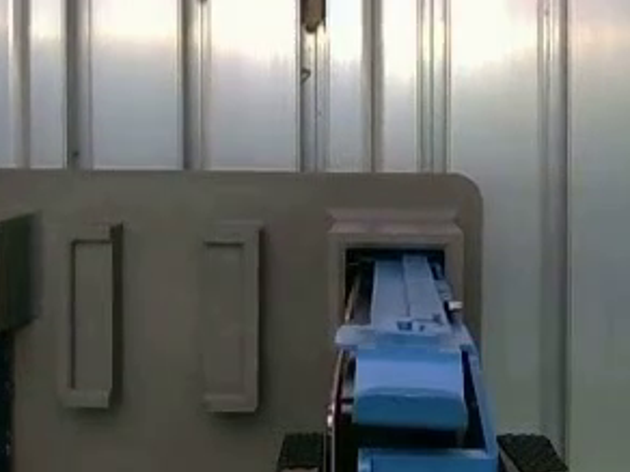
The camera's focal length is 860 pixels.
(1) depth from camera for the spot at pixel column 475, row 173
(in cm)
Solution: 28.1 cm
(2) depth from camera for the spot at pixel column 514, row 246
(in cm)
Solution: 28.3 cm
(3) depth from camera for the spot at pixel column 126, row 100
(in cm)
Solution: 28.9 cm
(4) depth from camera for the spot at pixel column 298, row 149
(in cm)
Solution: 28.5 cm
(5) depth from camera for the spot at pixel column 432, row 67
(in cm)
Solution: 28.1 cm
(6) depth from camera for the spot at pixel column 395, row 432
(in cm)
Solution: 13.3 cm
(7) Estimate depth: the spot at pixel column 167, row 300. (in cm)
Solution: 28.5 cm
